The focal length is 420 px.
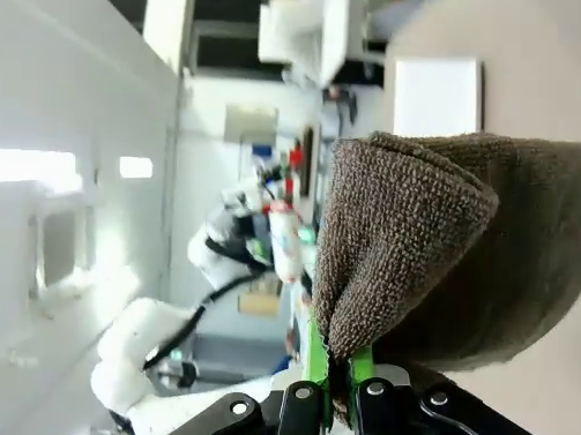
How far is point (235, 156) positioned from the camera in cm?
594.3

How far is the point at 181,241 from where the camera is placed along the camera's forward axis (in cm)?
599.0

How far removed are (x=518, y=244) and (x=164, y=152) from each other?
5700mm

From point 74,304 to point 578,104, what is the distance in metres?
3.374

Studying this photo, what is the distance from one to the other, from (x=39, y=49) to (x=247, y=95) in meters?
3.831

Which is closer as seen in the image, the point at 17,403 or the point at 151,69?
the point at 17,403

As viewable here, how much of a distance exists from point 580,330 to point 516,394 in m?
0.109

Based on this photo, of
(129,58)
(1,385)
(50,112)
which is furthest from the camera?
(129,58)

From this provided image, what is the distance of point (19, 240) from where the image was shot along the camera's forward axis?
2.172m

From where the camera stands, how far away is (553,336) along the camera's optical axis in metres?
0.312

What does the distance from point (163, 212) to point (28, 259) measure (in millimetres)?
3322

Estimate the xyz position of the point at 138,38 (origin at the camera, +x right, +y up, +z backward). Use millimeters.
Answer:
(-1589, 1918, -4009)

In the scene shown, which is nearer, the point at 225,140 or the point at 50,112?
the point at 50,112

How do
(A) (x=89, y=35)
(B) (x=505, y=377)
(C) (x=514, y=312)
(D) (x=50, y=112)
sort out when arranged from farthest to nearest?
(A) (x=89, y=35), (D) (x=50, y=112), (B) (x=505, y=377), (C) (x=514, y=312)

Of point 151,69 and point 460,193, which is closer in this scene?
point 460,193

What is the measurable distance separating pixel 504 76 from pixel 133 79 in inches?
167.20

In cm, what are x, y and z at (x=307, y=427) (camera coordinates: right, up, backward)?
(0.5, -4.7, -8.7)

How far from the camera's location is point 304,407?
0.307 feet

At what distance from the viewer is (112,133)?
3600 millimetres

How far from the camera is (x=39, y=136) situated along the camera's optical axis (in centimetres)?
235.2

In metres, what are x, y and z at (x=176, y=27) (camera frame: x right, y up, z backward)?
(-1.504, 2.589, -5.165)

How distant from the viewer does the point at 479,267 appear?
0.124m

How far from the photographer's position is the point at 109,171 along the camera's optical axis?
3.596m
